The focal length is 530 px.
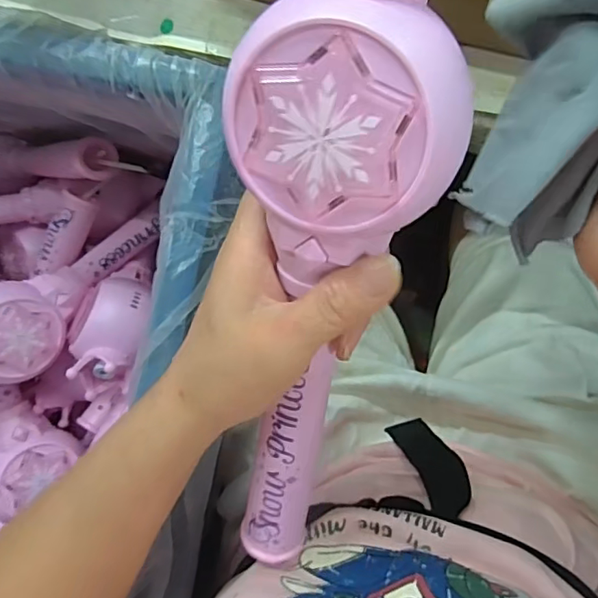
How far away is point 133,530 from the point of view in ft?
0.915

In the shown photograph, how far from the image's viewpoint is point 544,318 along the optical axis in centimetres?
43.1

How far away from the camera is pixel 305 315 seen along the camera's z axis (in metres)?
0.201

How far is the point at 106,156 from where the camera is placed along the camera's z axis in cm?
46.0

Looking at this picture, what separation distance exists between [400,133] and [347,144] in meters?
0.017

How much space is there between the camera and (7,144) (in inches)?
22.96

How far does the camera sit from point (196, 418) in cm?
23.2

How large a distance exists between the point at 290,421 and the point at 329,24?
17.5cm

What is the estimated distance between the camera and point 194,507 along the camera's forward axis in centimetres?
40.0

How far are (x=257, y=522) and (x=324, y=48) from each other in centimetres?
24.5

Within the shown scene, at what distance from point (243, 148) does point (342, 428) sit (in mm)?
333

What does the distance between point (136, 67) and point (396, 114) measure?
8.67 inches

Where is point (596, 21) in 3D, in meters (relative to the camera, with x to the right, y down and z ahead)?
(0.116, -0.108, 0.193)

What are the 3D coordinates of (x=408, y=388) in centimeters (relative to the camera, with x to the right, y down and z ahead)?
(9.3, 7.3, 44.2)

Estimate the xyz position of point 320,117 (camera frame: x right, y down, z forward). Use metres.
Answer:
(0.007, -0.057, 0.161)

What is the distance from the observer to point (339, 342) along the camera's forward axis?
230mm

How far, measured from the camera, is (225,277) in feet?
0.728
